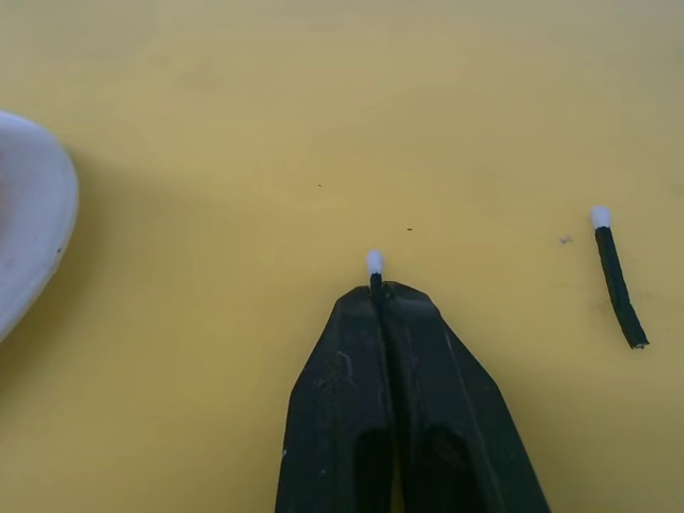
[request] Which is nearest the camera out of the point at (425, 300) and the point at (355, 377)?
[reply] Between the point at (425, 300) and the point at (355, 377), the one that comes first in depth is the point at (355, 377).
[request] Can you tell how far the short dark white-tipped match at (374, 266) is from the camera? Roughly is fine.
[reply] In this image, the depth of the short dark white-tipped match at (374, 266) is roughly 10 cm.
[request] Find the depth of the point at (346, 255). Roughly is fine.
[reply] The point at (346, 255) lies at roughly 11 cm from the camera.
[request] Range to the point at (609, 241)? Roughly is fine.
[reply] From the lens, the point at (609, 241) is about 11 cm away.
[request] Where along the depth axis is the point at (457, 306), counting from the camera? Roughly is fine.
[reply] The range from the camera to the point at (457, 306) is 9 cm.
